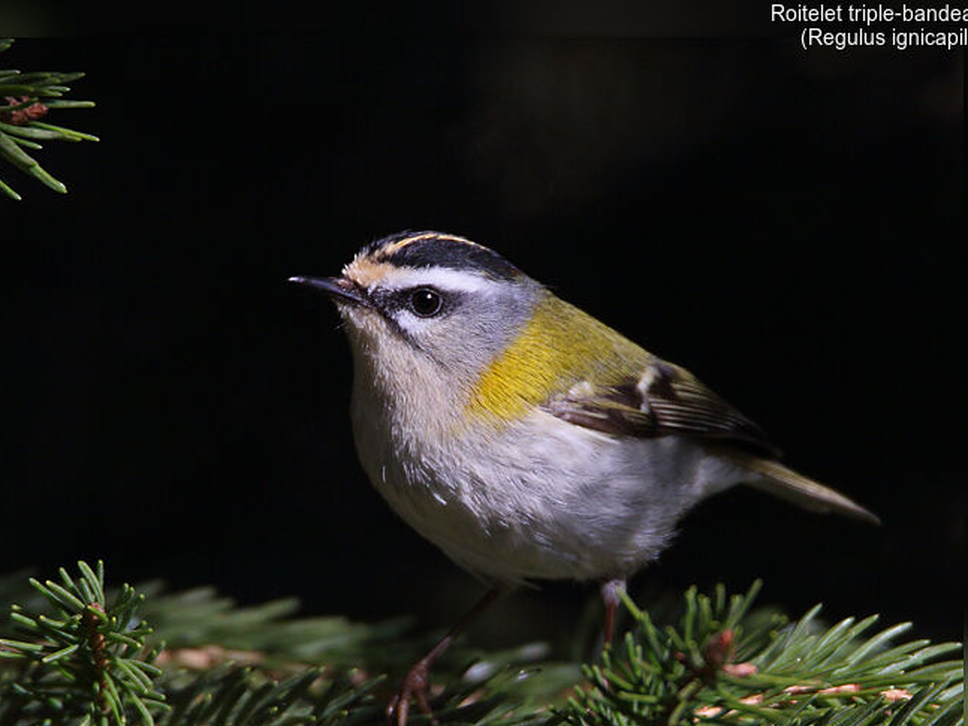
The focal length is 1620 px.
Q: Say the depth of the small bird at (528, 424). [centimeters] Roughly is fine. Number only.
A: 22
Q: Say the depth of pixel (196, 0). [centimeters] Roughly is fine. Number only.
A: 22
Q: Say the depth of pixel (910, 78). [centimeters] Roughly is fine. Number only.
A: 22
